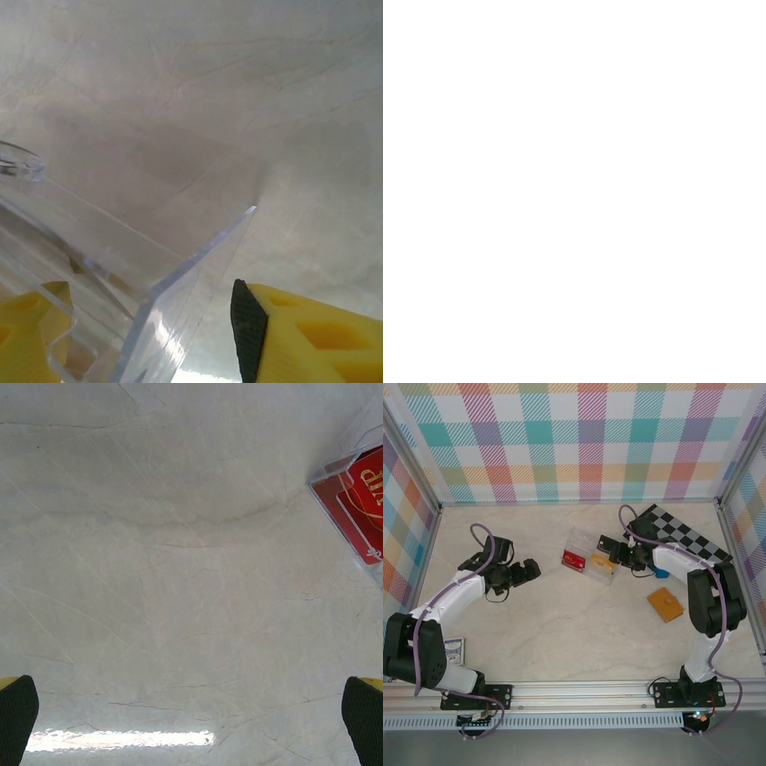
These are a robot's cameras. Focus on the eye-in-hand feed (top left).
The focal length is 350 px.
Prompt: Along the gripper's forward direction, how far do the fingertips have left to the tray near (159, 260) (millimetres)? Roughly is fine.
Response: 51 mm

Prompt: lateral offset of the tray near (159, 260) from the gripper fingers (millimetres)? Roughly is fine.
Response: 4 mm right

